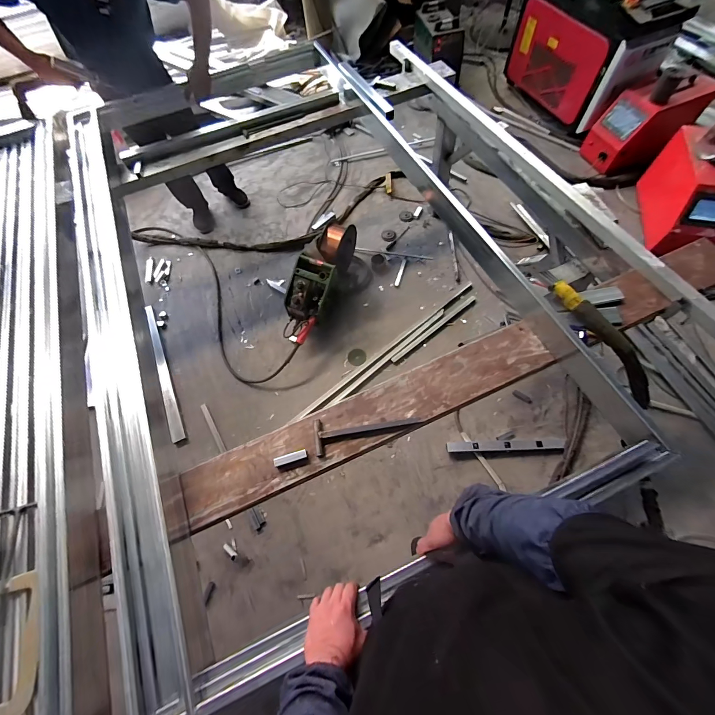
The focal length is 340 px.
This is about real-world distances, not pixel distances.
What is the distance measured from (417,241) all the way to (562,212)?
0.858 meters

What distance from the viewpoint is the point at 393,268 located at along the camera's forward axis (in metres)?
1.885

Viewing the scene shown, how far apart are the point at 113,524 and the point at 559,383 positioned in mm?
1627

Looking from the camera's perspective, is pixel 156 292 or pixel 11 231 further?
pixel 156 292

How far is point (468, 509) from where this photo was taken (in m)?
0.593

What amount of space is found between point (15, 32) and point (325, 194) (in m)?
1.383

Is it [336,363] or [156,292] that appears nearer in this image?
[336,363]

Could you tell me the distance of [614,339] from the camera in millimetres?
915

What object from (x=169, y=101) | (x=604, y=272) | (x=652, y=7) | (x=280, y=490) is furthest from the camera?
(x=652, y=7)

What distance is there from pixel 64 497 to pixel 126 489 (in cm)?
13.4

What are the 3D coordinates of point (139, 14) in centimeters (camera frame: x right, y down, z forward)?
(-87.9, -138.5, 138.3)

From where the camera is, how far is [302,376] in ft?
5.395

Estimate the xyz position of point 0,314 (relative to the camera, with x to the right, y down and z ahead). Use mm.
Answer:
(-1113, -134, 1068)

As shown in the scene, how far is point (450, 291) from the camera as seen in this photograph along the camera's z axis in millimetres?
1772

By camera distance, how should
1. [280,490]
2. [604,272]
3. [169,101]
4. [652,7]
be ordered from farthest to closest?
[652,7]
[169,101]
[604,272]
[280,490]

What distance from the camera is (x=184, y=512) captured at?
0.818 metres

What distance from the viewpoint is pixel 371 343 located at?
183.1 centimetres

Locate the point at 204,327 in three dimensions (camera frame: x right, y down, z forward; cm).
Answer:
(-81.5, -15.8, 182.1)

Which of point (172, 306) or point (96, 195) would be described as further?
point (172, 306)

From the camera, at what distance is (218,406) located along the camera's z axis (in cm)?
161.0

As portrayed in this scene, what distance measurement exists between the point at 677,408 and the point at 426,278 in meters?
1.233

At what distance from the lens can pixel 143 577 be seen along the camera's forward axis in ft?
2.342

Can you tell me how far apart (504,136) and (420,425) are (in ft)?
3.910
